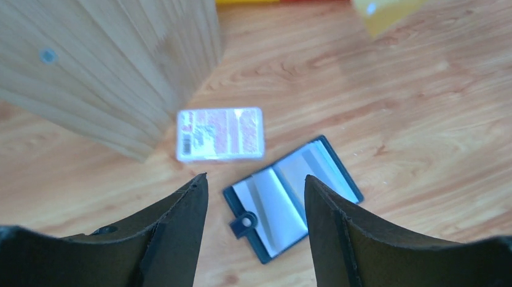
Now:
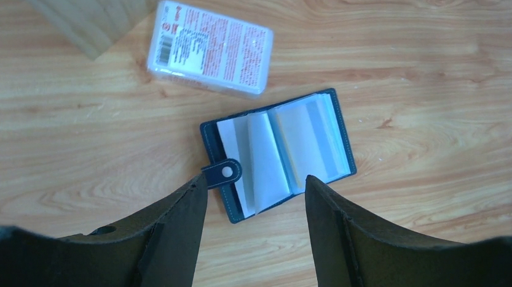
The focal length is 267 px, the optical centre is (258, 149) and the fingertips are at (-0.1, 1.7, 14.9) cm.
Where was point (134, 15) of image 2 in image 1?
[163, 127]
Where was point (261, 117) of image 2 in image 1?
[267, 173]
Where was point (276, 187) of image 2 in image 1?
[293, 227]
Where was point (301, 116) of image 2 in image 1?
[300, 164]
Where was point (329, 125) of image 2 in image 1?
[327, 165]
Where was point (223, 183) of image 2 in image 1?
[246, 231]
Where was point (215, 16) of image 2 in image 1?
[216, 110]
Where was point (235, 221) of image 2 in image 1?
[264, 262]
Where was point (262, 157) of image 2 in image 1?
[275, 204]
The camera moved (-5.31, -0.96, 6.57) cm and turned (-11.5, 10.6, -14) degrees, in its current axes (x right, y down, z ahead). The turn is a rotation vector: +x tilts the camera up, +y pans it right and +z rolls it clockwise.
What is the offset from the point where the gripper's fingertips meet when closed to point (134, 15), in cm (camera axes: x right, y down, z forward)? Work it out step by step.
In image 1: (163, 127)
Lens distortion: small, but there's too little parallax to triangulate reliably
Depth ~ 24.3 cm
Right of the camera ~ -11.4 cm
Down from the camera ~ -12.4 cm
From the fingertips = (right, down, depth) - fingertips = (-11.4, -12.4, 24.3) - (-0.1, 1.7, 14.9) = (-11.3, -14.1, 9.4) cm
Would the fingertips close on that exact spot? no
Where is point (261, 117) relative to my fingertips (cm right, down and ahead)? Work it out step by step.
In image 1: (267, 173)
Lens distortion: small
With the camera's turn undone = (267, 173) rotated by (11.5, -10.6, 14) degrees = (218, 115)
Shift in x = 218 - 261 = -43 px
Pixels from centre = 218 - 258 = -40 px
Depth = (focal length * move right - pixels from centre * move ahead) / shift = (267 * (-5.31) - (-40) * 6.57) / (-43) = (-1417.77 - (-262.8)) / (-43) = -1154.97 / (-43) = 26.9 cm
Right of the camera = (x - centre x) * depth / focal length = (261 - 258) * 26.9 / 267 = 0.3 cm
Down from the camera = (y - centre y) * depth / focal length = (117 - 149) * 26.9 / 267 = -3.2 cm
From the fingertips = (right, down, depth) - fingertips = (0.3, -3.2, 26.9) - (-0.1, 1.7, 14.9) = (0.4, -4.9, 12.0) cm
Would the fingertips close on that exact spot? no
